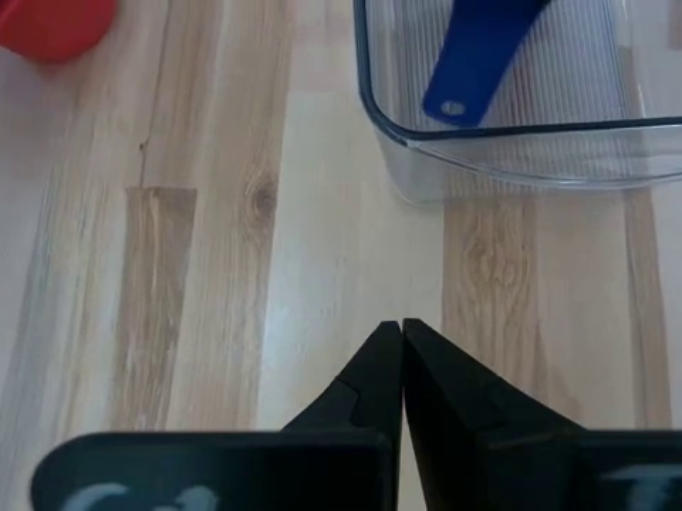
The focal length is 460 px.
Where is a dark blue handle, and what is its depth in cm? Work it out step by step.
Pixel: (489, 27)
Edge pixels: (446, 34), (506, 68)
Size in the image = √((506 - 446)² + (68 - 34)²) = 69 px
Physical size ≈ 3.9 cm
Depth = focal length × physical size / size in the image = 460 × 3.9 / 69 = 26.0 cm
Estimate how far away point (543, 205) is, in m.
0.23
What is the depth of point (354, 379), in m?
0.07
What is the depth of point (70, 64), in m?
0.27
